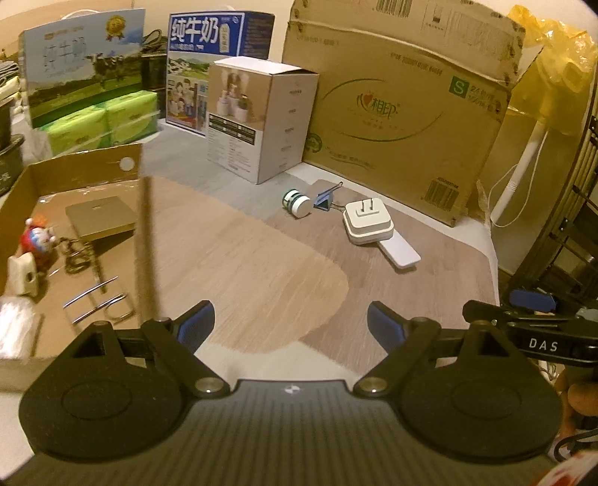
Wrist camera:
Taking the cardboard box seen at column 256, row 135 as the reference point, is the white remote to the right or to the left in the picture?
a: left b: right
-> b
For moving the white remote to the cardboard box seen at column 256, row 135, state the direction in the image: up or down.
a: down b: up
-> b
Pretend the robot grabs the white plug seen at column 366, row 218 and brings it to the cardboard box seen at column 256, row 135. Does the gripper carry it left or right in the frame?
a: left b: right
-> a
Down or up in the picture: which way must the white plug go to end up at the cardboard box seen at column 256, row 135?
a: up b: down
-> a
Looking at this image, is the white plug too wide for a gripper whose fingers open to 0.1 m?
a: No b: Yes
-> a
